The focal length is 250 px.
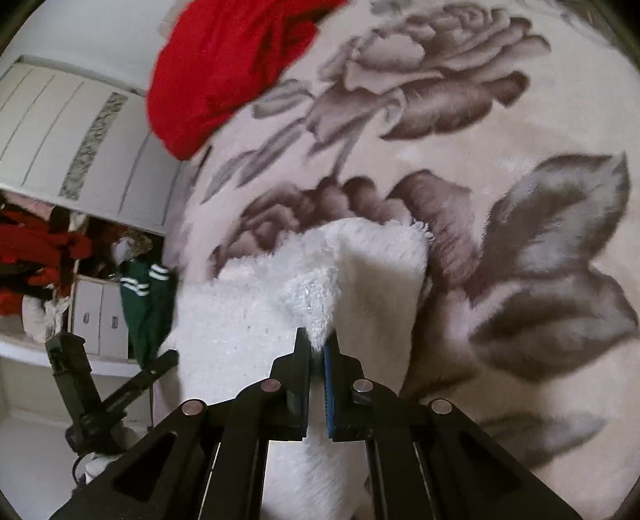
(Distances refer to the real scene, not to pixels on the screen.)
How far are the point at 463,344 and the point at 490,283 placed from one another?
50mm

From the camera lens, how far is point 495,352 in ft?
0.461

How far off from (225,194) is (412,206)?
397 millimetres

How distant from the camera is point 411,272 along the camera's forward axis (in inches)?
7.24

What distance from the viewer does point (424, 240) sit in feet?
0.630

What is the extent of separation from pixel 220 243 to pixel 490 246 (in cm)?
42.3

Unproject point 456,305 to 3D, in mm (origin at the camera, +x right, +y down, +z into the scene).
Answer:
(103, 34, 169)

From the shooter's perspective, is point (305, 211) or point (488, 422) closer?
point (488, 422)

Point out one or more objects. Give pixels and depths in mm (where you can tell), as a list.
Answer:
- wardrobe (57, 129)
- blanket (523, 236): 146 mm

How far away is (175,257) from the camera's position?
2.026 feet

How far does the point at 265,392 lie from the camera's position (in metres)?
0.072

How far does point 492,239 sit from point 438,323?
78mm

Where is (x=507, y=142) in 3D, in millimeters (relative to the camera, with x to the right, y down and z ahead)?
(171, -109, 165)

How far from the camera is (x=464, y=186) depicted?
7.26 inches

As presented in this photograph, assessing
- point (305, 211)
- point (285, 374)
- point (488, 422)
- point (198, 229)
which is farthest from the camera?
point (198, 229)

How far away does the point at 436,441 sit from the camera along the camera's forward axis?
0.173 feet

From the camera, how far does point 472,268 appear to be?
0.553ft

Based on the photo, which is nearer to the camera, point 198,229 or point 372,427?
point 372,427
